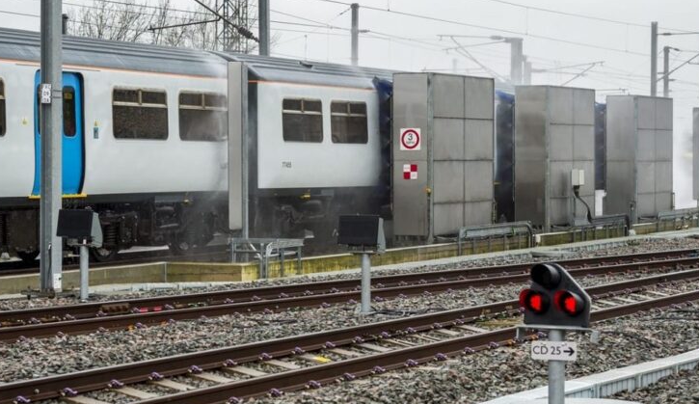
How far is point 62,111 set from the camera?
59.4ft

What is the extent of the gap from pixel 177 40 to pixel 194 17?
4.53 metres

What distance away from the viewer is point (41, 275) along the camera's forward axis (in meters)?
16.6

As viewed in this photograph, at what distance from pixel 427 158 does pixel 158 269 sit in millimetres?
7364

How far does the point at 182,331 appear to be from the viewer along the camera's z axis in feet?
43.0

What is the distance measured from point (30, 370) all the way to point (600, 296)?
9628 millimetres

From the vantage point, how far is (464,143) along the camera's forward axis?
85.5 feet

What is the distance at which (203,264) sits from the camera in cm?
1973

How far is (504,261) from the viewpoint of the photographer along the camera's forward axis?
78.4 ft

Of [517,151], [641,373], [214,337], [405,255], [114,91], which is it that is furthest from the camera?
[517,151]

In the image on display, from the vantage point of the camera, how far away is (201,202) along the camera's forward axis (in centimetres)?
2278

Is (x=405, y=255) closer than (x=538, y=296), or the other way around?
(x=538, y=296)

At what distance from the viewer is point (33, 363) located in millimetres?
10748

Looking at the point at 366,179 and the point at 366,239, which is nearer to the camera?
the point at 366,239

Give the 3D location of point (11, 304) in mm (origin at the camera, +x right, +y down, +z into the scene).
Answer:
(-4478, 1354, 15540)

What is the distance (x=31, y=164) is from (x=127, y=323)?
21.2 ft

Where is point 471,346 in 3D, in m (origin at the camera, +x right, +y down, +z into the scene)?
(1.28, 1.51, 12.48)

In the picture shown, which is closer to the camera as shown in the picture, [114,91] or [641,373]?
[641,373]

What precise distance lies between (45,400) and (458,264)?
1469 cm

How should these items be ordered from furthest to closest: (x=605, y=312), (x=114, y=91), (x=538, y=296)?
1. (x=114, y=91)
2. (x=605, y=312)
3. (x=538, y=296)

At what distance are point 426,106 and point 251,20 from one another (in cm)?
2609

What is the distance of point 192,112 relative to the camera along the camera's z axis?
2207 centimetres

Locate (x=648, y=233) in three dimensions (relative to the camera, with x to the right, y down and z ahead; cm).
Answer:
(862, 91, 3446)
